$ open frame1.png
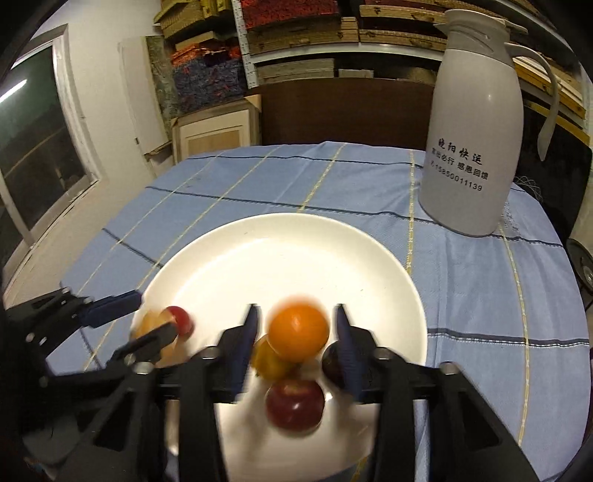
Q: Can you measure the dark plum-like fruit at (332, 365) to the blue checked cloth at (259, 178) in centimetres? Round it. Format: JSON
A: {"value_cm": 36}
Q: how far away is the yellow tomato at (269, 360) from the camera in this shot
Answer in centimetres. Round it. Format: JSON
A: {"value_cm": 14}
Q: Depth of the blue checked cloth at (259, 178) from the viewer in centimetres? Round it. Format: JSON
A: {"value_cm": 41}
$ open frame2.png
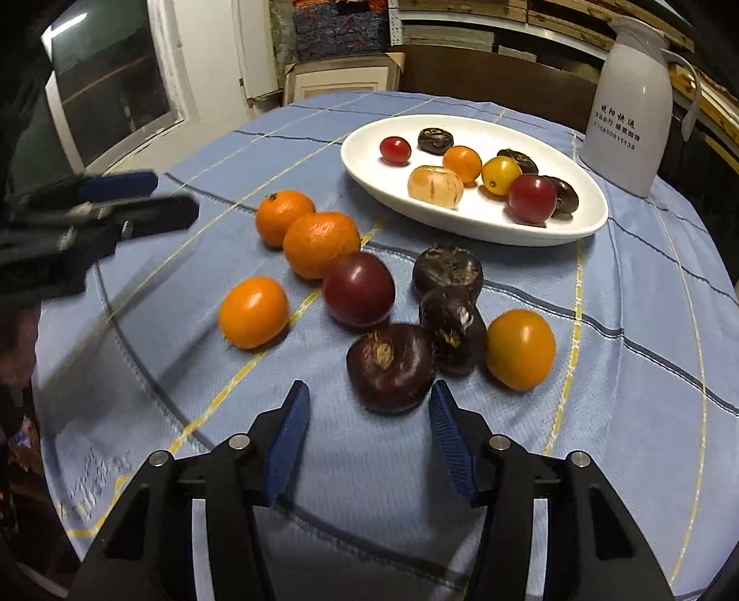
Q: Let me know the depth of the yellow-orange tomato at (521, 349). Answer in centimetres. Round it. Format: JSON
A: {"value_cm": 11}
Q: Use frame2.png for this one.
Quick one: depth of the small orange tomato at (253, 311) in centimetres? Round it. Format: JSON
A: {"value_cm": 13}
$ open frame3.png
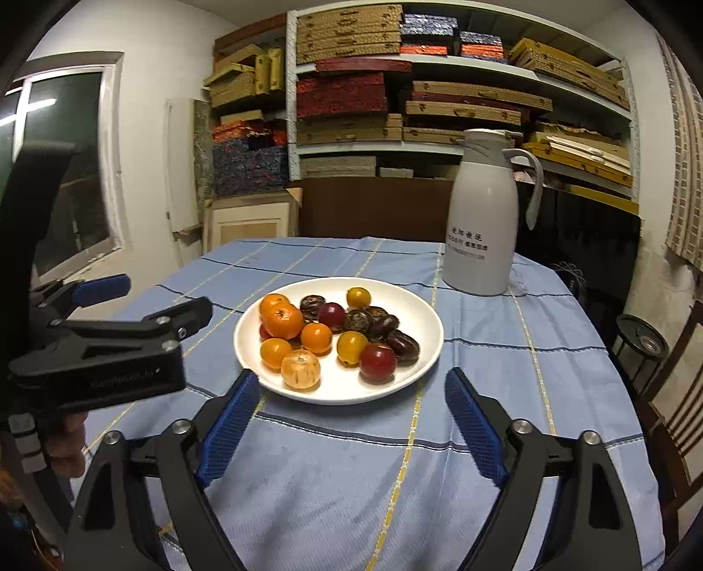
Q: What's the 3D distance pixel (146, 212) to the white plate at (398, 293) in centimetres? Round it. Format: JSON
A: {"value_cm": 141}
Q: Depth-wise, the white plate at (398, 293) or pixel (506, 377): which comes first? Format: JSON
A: {"value": "pixel (506, 377)"}
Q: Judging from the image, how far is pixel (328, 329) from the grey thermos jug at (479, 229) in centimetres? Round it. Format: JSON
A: {"value_cm": 30}
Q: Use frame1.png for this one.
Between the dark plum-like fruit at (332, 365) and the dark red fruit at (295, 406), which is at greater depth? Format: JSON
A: {"value": "dark plum-like fruit"}
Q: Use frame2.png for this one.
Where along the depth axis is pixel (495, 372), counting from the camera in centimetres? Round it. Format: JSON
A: {"value_cm": 12}
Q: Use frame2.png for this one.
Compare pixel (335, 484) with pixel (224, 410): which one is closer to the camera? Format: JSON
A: {"value": "pixel (335, 484)"}
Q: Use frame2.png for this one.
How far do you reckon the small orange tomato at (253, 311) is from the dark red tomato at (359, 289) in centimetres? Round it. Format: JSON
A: {"value_cm": 5}
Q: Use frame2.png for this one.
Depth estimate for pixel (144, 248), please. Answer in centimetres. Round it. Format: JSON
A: {"value_cm": 23}
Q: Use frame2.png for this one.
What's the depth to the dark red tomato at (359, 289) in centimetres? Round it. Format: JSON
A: {"value_cm": 14}
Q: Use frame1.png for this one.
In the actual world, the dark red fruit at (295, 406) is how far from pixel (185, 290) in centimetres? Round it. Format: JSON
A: {"value_cm": 17}
